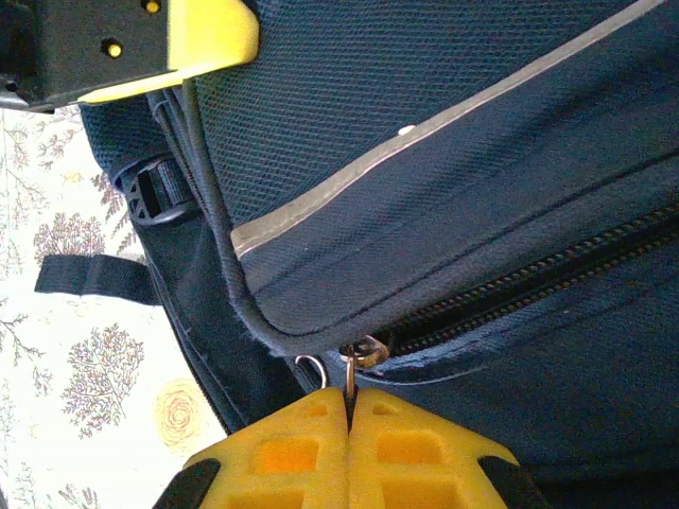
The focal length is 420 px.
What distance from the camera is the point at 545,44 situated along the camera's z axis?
0.107 m

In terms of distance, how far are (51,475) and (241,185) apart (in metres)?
0.212

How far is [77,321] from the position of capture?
248 millimetres

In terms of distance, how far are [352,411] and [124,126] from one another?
0.593ft

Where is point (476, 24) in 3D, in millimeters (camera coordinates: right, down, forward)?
(38, -66, 117)

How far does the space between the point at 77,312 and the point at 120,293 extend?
0.034m

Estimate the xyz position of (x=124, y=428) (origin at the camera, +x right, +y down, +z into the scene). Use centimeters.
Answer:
(-11.5, 9.3, 21.7)

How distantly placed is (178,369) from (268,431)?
0.164 meters

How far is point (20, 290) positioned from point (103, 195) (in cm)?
8.5

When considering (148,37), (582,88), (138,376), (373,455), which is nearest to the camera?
(373,455)

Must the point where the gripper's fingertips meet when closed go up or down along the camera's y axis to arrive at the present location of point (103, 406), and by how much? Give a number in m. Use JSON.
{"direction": "down", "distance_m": 0.048}

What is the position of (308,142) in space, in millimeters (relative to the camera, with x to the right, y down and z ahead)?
(-11, -35, 128)

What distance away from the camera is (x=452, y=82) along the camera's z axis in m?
0.116

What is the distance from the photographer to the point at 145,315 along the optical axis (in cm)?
23.2

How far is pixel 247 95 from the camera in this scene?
142mm

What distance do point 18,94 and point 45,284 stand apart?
18.9 centimetres

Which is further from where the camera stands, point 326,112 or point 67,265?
point 67,265

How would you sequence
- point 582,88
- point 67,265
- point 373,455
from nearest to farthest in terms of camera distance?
point 373,455 < point 582,88 < point 67,265

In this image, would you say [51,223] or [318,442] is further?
[51,223]

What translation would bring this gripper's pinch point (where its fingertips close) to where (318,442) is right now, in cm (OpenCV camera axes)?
(-0.5, -0.4, -2.4)

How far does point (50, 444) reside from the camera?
0.756 ft

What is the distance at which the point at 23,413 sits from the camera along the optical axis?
243 mm

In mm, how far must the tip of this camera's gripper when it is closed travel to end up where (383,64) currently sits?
100

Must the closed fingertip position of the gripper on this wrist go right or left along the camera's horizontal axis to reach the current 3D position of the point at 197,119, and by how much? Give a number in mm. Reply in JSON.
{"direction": "left", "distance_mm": 54}

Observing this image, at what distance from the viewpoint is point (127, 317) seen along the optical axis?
23.6 centimetres

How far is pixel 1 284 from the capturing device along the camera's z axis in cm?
28.0

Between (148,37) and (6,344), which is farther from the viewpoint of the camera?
(6,344)
